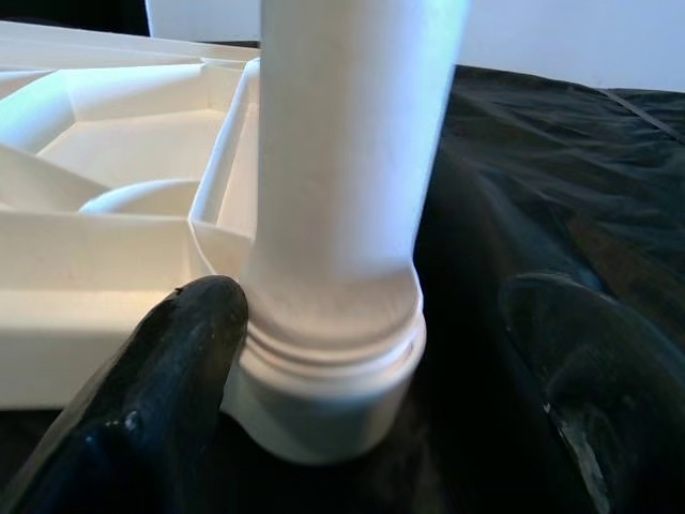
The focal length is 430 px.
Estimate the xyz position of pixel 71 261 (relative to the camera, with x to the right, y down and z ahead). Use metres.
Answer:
(-0.066, 0.002, 0.106)

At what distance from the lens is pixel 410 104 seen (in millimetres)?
70

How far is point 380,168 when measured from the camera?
7.8 centimetres

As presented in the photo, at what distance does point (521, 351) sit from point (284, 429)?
0.179 feet

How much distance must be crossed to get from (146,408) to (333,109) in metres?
0.052

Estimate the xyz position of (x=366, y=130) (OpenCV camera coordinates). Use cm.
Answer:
(0.4, -2.1, 7.4)

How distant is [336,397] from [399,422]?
31 millimetres

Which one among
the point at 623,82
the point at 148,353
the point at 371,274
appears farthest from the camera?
the point at 623,82

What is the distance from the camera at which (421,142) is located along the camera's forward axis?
7.5 centimetres

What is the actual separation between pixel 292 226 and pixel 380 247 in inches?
0.71

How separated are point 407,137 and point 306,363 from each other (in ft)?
0.160

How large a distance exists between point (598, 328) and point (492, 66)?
52.2 centimetres

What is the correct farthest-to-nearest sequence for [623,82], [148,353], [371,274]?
[623,82], [371,274], [148,353]

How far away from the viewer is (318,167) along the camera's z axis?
0.078m

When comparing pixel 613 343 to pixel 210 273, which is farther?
pixel 210 273

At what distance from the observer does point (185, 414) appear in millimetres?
66

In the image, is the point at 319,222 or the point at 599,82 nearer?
the point at 319,222

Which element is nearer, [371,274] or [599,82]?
[371,274]

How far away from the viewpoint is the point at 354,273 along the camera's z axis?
8.9cm

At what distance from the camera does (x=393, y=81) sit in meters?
0.068

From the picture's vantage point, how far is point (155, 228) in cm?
10.8

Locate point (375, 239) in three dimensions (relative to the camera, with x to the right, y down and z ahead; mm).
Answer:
(7, -3, 87)

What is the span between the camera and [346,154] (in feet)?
0.250
